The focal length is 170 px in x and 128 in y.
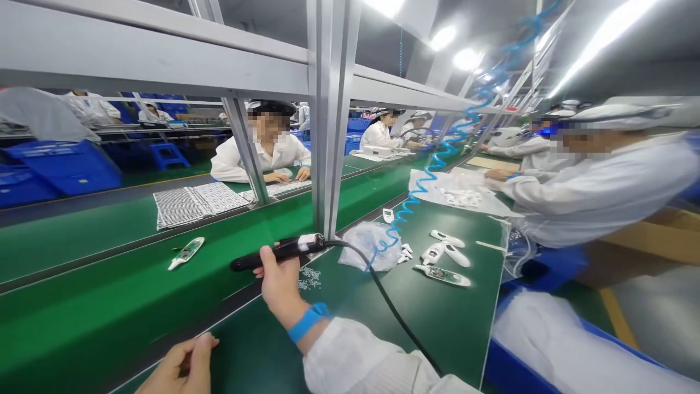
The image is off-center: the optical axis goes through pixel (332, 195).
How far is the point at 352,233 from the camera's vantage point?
471mm

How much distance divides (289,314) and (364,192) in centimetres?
66.4

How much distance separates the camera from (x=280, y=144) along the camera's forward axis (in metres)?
1.000

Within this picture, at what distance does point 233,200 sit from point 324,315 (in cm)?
63.9

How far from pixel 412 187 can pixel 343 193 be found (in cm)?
36.9

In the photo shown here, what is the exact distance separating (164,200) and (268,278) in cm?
72.0

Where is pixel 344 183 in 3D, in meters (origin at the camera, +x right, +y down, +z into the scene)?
(0.064, -0.085, 0.925)

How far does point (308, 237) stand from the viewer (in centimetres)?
28.0

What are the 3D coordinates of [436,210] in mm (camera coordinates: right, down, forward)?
(439, 84, 711)

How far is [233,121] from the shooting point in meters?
0.447

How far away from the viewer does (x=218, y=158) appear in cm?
81.5

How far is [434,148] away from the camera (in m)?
1.941

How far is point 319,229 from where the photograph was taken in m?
0.388

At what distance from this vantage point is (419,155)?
1717 mm

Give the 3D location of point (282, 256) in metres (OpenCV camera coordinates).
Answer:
(-0.091, 0.148, 0.305)

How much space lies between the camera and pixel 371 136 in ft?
5.434
